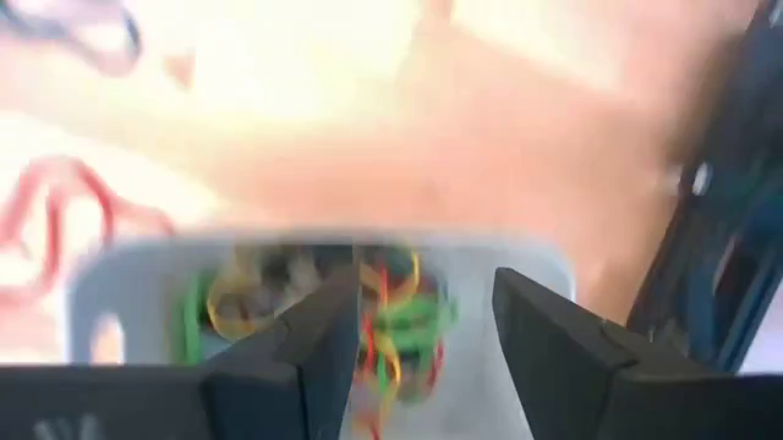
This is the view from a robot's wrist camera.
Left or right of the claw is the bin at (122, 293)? left
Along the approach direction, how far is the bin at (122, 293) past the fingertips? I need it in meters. 0.046 m
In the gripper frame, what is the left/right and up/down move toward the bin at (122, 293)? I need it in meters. 0.122 m left, 0.032 m down
